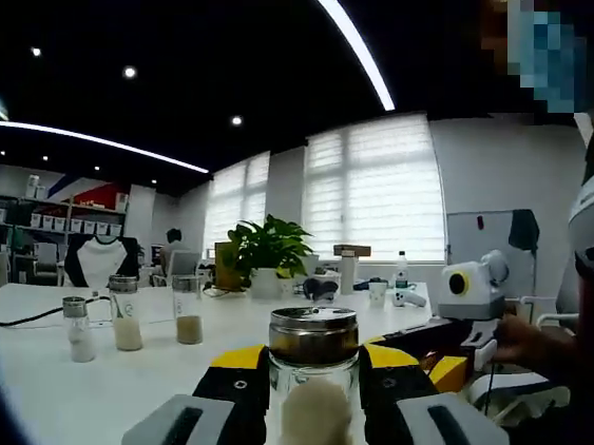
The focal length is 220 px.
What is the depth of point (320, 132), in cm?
281.4
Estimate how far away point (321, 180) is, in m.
2.747
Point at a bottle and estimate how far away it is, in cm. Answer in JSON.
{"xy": [401, 266], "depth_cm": 104.8}
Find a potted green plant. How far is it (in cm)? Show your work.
Pixel: (272, 248)
Opposite edges: (265, 220), (280, 294)
Size in pixels = √((280 - 265)² + (294 - 220)²) = 76 px
True size ≈ 33.7 cm
Depth = focal length × true size / size in pixels = 220 × 33.7 / 76 = 97.6 cm
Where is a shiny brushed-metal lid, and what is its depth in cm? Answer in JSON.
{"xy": [307, 335], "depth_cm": 8.8}
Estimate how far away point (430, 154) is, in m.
2.053
